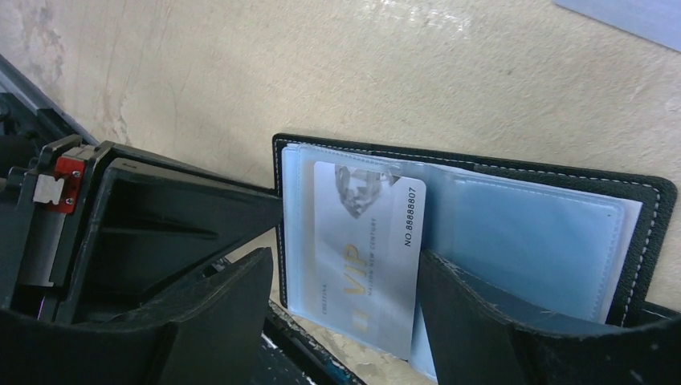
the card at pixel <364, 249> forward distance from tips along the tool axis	8 mm
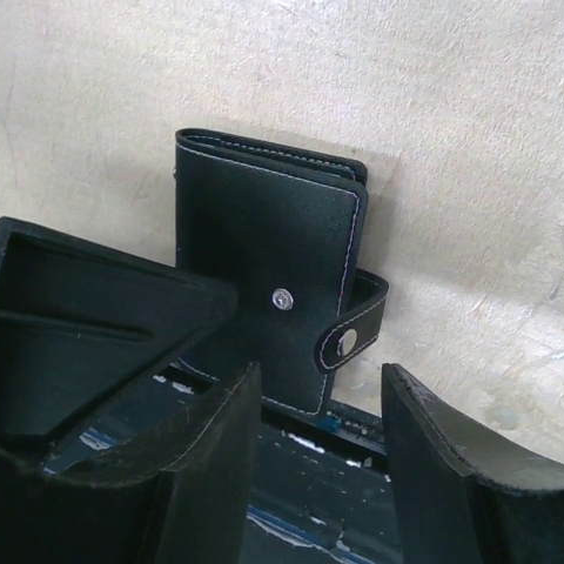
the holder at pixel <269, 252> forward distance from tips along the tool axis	57 mm
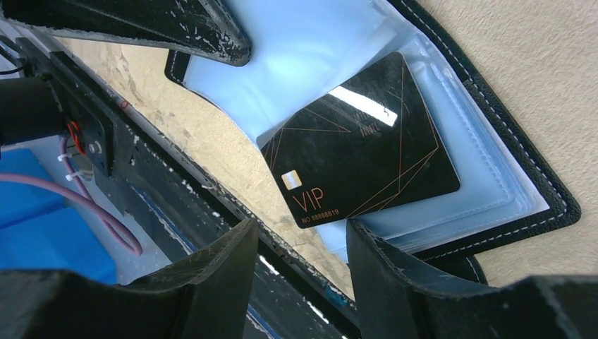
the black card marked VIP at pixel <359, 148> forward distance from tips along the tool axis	12 mm
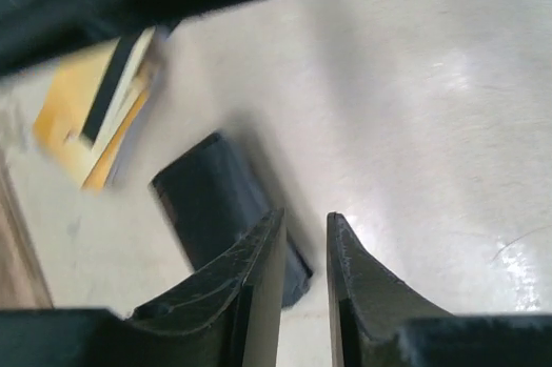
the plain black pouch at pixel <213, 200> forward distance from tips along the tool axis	61 mm
